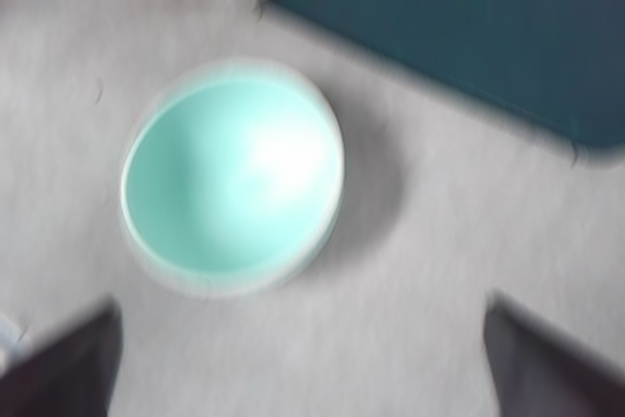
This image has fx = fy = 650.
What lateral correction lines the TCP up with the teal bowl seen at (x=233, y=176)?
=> 4.1 cm left
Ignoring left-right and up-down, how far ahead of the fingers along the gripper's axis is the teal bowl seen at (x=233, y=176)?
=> About 25.4 cm
